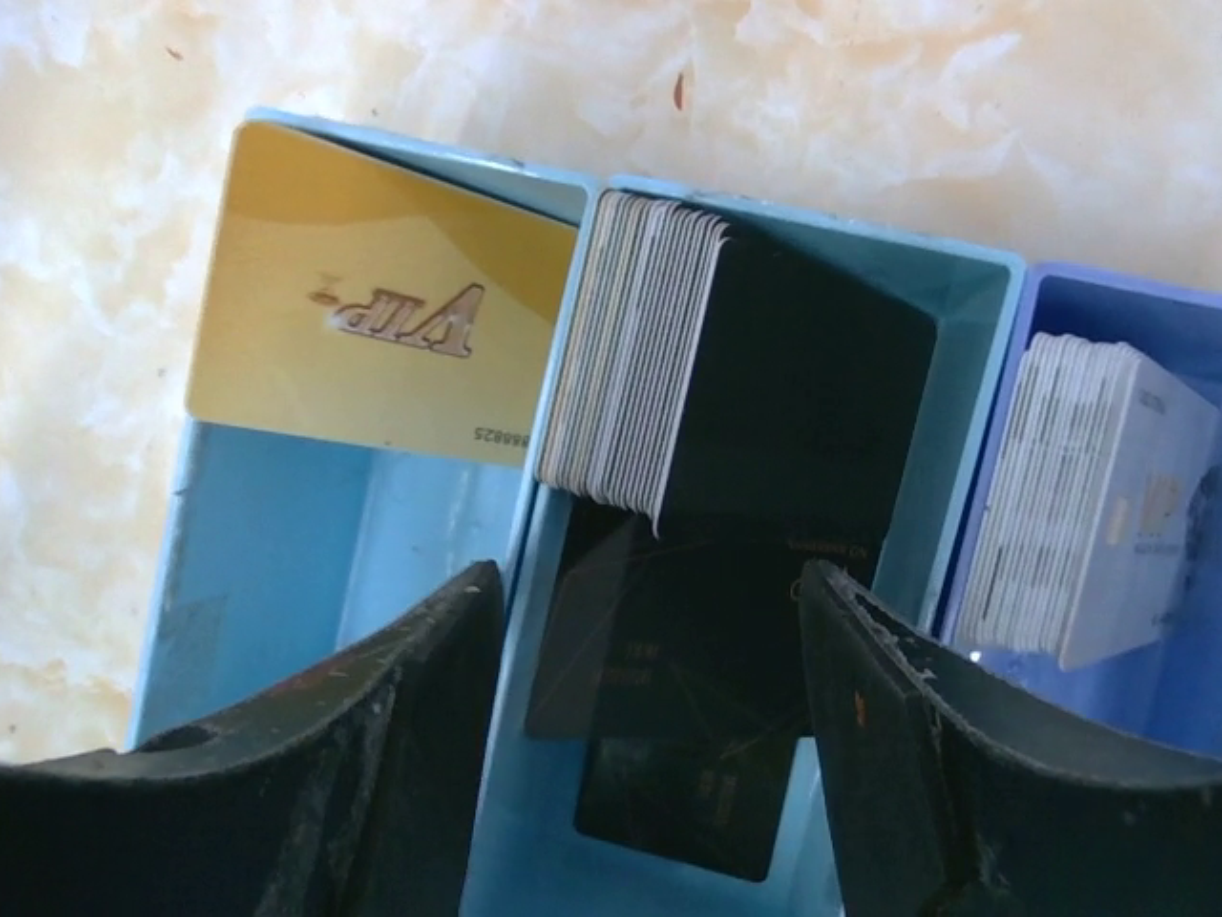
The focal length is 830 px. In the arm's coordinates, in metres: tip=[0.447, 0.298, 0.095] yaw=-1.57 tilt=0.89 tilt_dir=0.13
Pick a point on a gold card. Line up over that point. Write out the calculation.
Gold card: pixel (390, 277)
Where the gripper would land: (676, 561)
Offset right in the image ≈ -0.054 m
Offset up in the image ≈ 0.057 m
Image right, in the arm's axes = (cos(yaw), sin(yaw)) = (cos(-1.57), sin(-1.57)) = (0.001, -1.000)
Image up, in the arm's axes = (-sin(yaw), cos(yaw)) = (1.000, 0.001)
Move = offset right × image right + offset up × image up = -0.054 × (0.001, -1.000) + 0.057 × (1.000, 0.001) = (0.057, 0.054) m
Goal = tip + move = (0.447, 0.298) + (0.057, 0.054) = (0.504, 0.352) m
Length of the move = √(0.057² + 0.054²) = 0.079 m
Already lined up (within 0.02 m)? 0.079 ≥ 0.02, so no
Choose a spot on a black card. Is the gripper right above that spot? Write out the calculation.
Black card: pixel (682, 801)
Where the gripper would land: (676, 561)
Offset right in the image ≈ -0.004 m
Offset up in the image ≈ -0.069 m
Image right, in the arm's axes = (cos(yaw), sin(yaw)) = (cos(-1.57), sin(-1.57)) = (0.001, -1.000)
Image up, in the arm's axes = (-sin(yaw), cos(yaw)) = (1.000, 0.001)
Move = offset right × image right + offset up × image up = -0.004 × (0.001, -1.000) + (-0.069) × (1.000, 0.001) = (-0.069, 0.004) m
Goal = tip + move = (0.447, 0.298) + (-0.069, 0.004) = (0.378, 0.302) m
Length of the move = √((-0.069)² + 0.004²) = 0.069 m
Lined up (within 0.02 m)? 0.069 ≥ 0.02, so no
